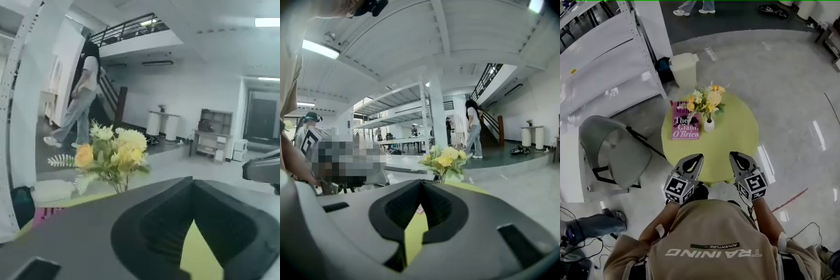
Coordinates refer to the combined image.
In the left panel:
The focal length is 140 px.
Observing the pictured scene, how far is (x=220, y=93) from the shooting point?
3.221 meters

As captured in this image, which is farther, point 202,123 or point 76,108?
point 202,123

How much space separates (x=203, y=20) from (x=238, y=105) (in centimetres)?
227.5

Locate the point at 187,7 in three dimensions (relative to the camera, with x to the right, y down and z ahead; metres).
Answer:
(0.611, -2.190, 1.682)

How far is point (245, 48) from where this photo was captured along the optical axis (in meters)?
2.234

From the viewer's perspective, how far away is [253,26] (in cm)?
142.4

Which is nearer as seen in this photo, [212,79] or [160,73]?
[212,79]

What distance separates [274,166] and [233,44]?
3.522 meters

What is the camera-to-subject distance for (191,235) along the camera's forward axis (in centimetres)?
40.6

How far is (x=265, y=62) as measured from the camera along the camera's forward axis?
7.999 feet

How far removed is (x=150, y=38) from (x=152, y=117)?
2.270m

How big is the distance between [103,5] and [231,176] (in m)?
8.822

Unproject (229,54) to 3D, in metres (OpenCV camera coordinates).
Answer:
(2.197, -2.195, 2.764)

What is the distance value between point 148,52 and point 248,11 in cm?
308.0

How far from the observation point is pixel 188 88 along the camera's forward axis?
3868 millimetres

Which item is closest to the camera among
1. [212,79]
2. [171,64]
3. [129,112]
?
[212,79]

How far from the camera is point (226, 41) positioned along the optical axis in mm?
2250

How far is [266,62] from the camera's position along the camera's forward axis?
94.46 inches

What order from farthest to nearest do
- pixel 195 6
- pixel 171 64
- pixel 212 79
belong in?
1. pixel 171 64
2. pixel 212 79
3. pixel 195 6

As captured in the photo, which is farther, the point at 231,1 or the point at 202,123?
the point at 202,123

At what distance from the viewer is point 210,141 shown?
3518 millimetres

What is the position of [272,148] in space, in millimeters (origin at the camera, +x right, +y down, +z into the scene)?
(4926, 624, 4082)

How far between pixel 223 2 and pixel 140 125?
14.363ft
